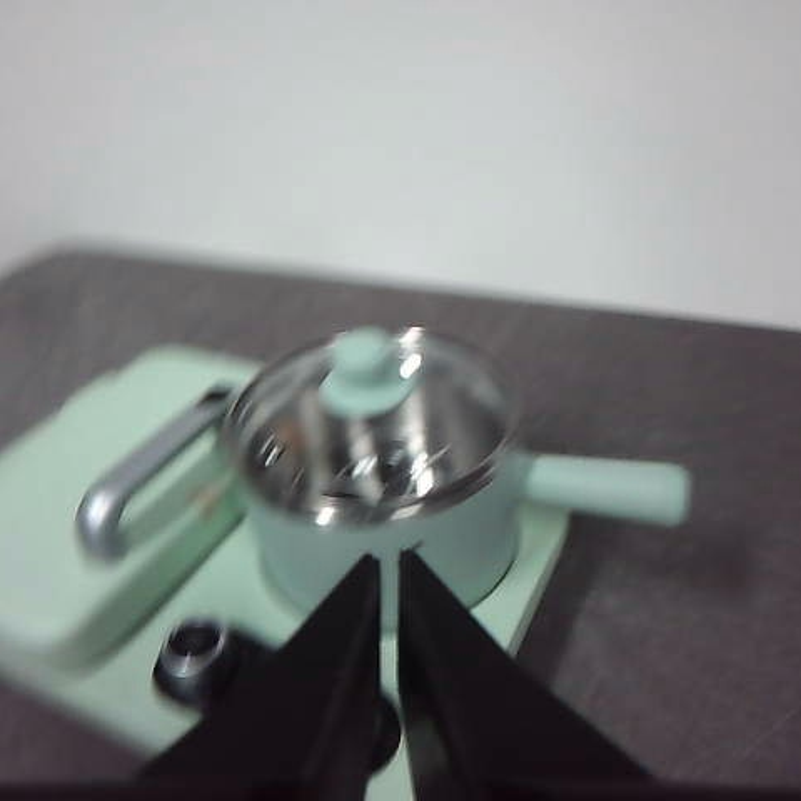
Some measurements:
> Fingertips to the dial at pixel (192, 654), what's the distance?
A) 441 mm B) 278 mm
B
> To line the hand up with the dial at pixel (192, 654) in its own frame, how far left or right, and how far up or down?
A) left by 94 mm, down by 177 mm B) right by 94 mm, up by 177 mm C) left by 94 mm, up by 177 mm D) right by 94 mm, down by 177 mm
A
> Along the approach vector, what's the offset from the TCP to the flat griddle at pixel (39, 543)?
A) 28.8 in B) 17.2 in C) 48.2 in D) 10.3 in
D
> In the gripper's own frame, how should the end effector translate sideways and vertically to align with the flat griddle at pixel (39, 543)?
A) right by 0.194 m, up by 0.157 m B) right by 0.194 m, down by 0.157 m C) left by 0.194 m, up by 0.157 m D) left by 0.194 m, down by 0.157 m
D
